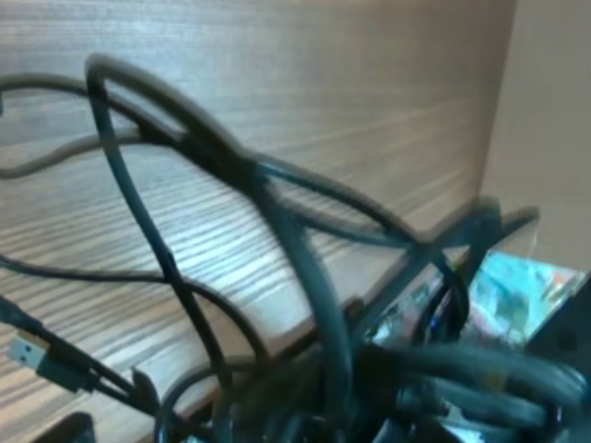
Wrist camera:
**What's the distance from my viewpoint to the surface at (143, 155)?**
36.6 centimeters

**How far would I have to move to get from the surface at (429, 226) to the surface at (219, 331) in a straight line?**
43.2 centimeters

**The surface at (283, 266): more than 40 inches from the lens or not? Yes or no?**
no

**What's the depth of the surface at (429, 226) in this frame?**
81.0 centimeters

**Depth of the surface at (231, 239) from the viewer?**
46.3 centimeters

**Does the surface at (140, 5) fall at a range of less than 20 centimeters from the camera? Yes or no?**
no

